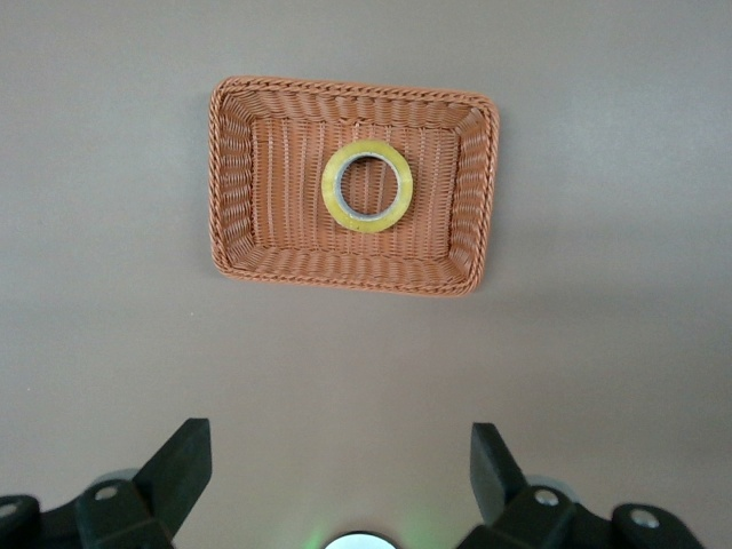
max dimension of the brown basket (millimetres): 344
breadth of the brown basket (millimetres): 242
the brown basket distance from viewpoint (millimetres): 584
